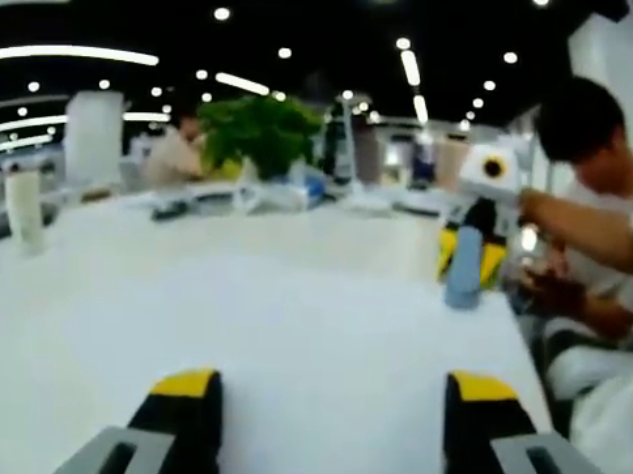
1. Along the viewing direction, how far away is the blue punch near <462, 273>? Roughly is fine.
The distance between the camera and the blue punch near <462, 273> comes out to 18cm.
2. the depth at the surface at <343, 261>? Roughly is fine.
The camera is separated from the surface at <343, 261> by 30cm.
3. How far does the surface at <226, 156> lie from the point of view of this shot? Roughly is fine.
The surface at <226, 156> lies at roughly 59cm from the camera.
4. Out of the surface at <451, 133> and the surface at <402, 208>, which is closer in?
Comparing how far the surface at <451, 133> and the surface at <402, 208> are from the camera, the nearer is the surface at <402, 208>.
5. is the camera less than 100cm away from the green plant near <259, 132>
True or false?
true
